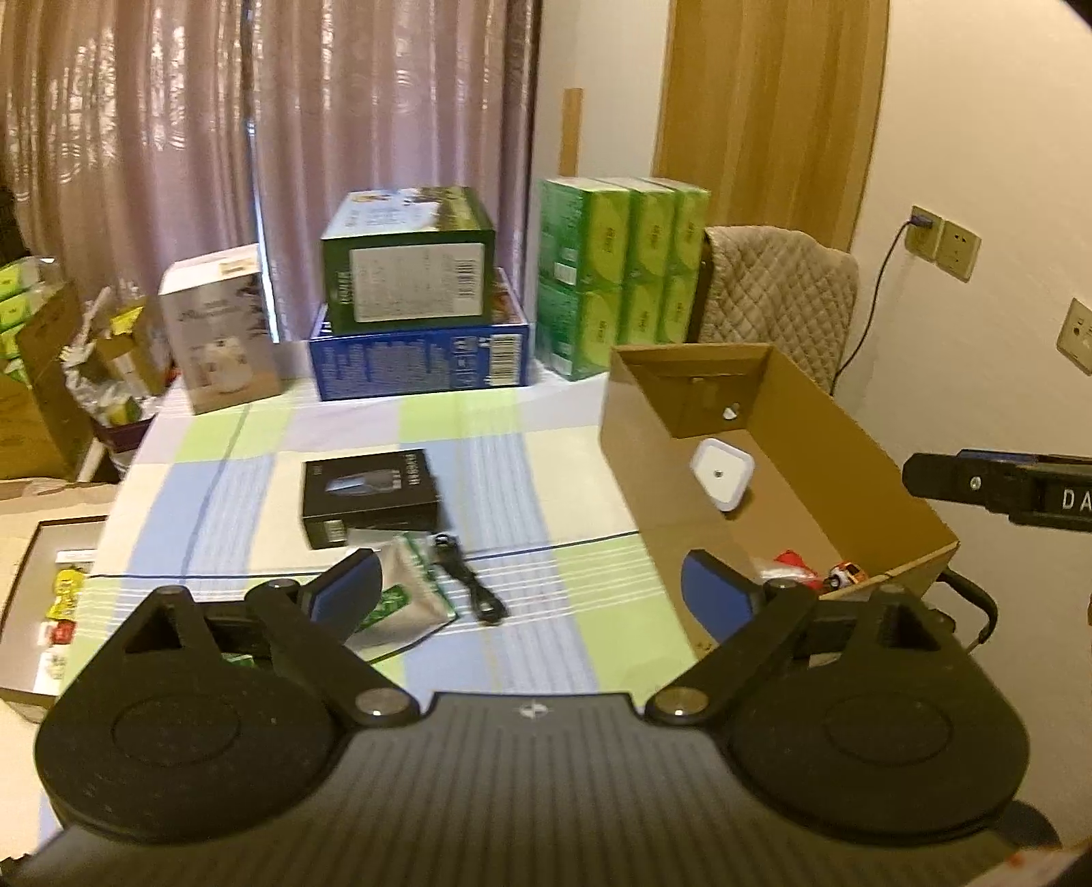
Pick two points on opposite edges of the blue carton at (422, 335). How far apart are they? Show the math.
Actual size ~ 27.7 cm
Edges: (308, 344), (529, 327)
Size in the image = sqrt((529 - 308)**2 + (344 - 327)**2) = 222 px
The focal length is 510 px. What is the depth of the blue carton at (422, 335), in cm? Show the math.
Distance = focal length * actual size / size in the image = 510 * 27.7 / 222 = 63.6 cm
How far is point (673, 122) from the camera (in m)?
0.677
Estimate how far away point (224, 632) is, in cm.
7.9
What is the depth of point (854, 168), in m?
0.775
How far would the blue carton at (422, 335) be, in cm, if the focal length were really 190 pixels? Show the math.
Distance = focal length * actual size / size in the image = 190 * 27.7 / 222 = 23.7 cm
